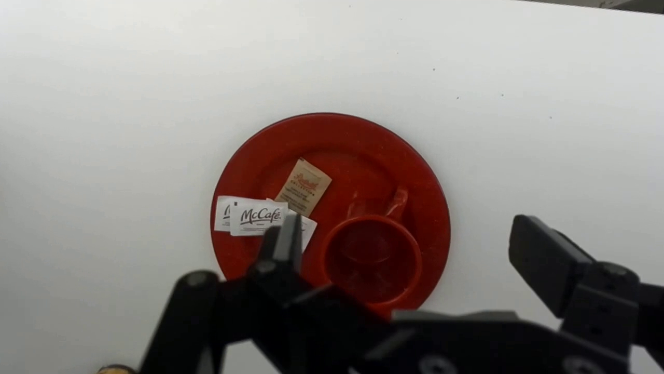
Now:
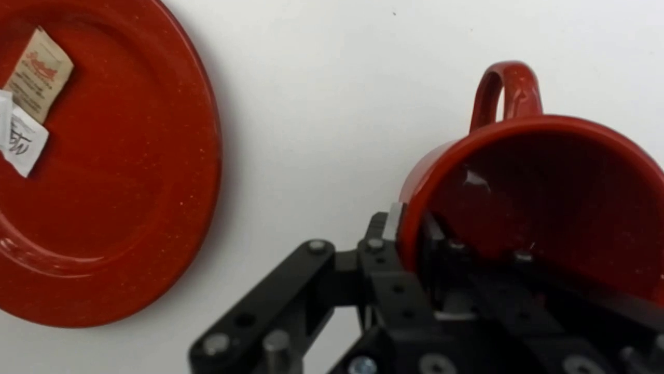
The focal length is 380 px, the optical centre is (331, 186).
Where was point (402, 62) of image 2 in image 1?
[553, 144]
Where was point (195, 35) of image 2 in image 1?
[413, 147]
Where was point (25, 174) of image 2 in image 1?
[302, 251]
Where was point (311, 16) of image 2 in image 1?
[491, 125]
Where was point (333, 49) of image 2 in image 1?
[508, 142]
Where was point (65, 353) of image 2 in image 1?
hidden
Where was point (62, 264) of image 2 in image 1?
hidden
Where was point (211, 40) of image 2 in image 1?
[425, 149]
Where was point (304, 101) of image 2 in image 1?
[492, 175]
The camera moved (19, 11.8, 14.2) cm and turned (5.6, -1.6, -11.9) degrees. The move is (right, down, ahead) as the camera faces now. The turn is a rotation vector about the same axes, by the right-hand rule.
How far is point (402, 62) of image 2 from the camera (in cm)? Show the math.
In image 1: (553, 144)
Lens distortion: small
With the camera's turn undone = (553, 144) rotated by (-5.6, 1.6, 11.9) degrees = (568, 229)
Parallax in y = 229 - 62 = 167 px
Pixels from centre = 229 - 186 = 43 px
Depth = (focal length * move down - pixels from centre * move ahead) / parallax = (380 * 11.8 - 43 * 14.2) / 167 = (4484 - 610.6) / 167 = 3873.4 / 167 = 23.2 cm
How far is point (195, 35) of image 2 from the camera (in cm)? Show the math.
In image 1: (413, 147)
Lens distortion: small
With the camera's turn undone = (413, 147) rotated by (-5.6, 1.6, 11.9) degrees = (426, 203)
Parallax in x = 426 - 195 = 231 px
Pixels from centre = 426 - 331 = 95 px
Depth = (focal length * move right - pixels from centre * move ahead) / parallax = (380 * 19 - 95 * 14.2) / 231 = (7220 - 1349) / 231 = 5871 / 231 = 25.4 cm
